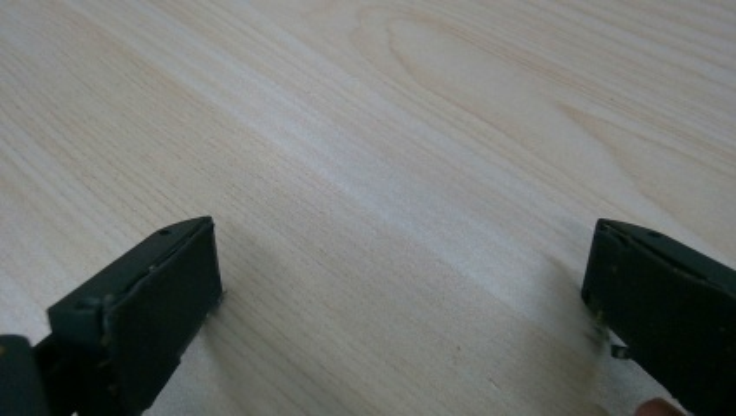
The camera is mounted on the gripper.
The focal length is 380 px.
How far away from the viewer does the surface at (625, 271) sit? 73 millimeters.
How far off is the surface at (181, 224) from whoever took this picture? 79 millimeters.
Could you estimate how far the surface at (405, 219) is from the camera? 109 millimeters.
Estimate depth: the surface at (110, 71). 135 millimeters.
